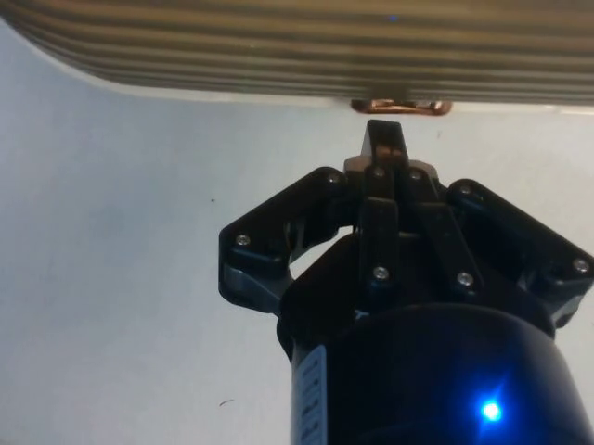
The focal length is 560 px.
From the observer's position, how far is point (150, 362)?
0.513m

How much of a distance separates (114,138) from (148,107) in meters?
0.035

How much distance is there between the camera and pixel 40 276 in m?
0.463

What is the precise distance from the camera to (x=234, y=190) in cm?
42.8

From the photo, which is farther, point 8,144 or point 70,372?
point 70,372

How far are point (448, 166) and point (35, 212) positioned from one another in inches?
12.38

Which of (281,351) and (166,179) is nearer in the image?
(166,179)

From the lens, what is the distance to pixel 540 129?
41.0 centimetres

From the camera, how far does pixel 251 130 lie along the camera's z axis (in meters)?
0.405

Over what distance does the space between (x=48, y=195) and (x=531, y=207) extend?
0.368 metres

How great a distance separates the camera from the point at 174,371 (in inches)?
20.47

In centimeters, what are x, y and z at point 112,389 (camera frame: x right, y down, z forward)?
(-17.3, 14.7, 52.9)

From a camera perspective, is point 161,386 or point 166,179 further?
point 161,386

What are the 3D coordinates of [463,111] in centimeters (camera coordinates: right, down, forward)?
(11.7, -8.6, 40.2)

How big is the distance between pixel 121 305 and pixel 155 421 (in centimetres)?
14.2

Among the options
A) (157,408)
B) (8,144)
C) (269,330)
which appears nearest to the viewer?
(8,144)

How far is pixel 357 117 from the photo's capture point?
40.2 cm

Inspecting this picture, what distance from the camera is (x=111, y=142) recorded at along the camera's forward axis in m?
0.408

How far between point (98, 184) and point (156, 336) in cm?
15.0

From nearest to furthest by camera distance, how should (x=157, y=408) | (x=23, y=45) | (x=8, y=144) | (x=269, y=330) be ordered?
(x=23, y=45)
(x=8, y=144)
(x=269, y=330)
(x=157, y=408)

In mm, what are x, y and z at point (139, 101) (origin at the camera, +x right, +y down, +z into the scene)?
(-110, -91, 394)

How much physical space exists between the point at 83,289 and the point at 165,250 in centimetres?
8.0

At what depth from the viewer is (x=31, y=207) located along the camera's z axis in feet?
1.417
